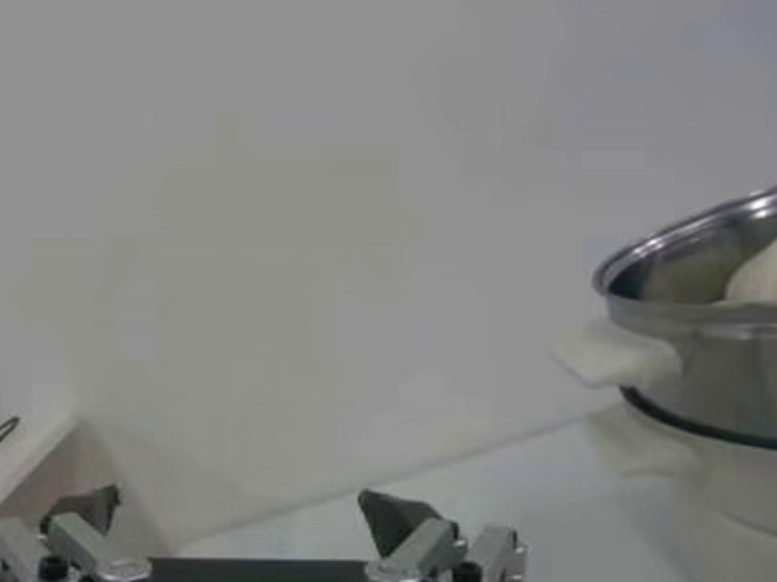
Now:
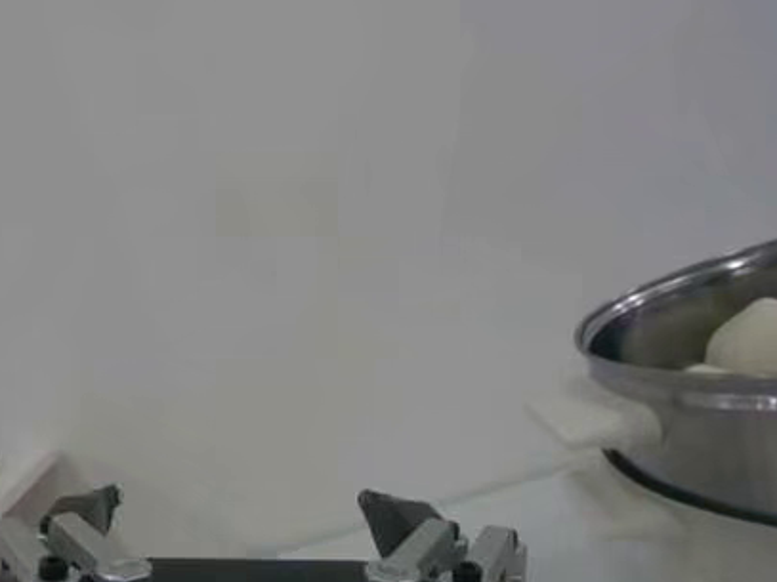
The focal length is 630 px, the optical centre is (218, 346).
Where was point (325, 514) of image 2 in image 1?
[341, 474]
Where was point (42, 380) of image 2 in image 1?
[60, 346]
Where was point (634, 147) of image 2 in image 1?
[651, 93]
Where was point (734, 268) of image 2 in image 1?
[755, 209]
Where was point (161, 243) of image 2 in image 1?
[174, 205]
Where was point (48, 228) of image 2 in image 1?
[61, 193]
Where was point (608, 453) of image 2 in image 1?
[626, 391]
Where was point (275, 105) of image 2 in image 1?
[285, 62]
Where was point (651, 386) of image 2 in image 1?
[671, 322]
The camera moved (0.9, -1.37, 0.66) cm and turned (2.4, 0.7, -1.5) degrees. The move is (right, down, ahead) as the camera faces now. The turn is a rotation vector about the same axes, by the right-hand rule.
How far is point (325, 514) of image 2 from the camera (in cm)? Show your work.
Same point in image 1: (341, 474)
Lens distortion: small
With the camera's turn undone = (341, 474) rotated by (-2.4, -0.7, 1.5) degrees = (330, 505)
Parallax in y = 505 − 514 = -9 px, too small to triangulate
Depth by eye ≈ 73.0 cm
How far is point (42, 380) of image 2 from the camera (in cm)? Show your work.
Same point in image 1: (60, 346)
Lens distortion: small
With the camera's turn undone = (60, 346) rotated by (-2.4, -0.7, 1.5) degrees = (51, 368)
Parallax in y = 368 − 380 = -12 px
Pixels from centre = 368 − 346 = 22 px
Depth = (focal length × move down − pixels from centre × move ahead) / parallax = (630 × (-1.37) − 22 × 0.66) / (-12) = (-863.1 − 14.52) / (-12) = -877.62 / (-12) = 73.1 cm
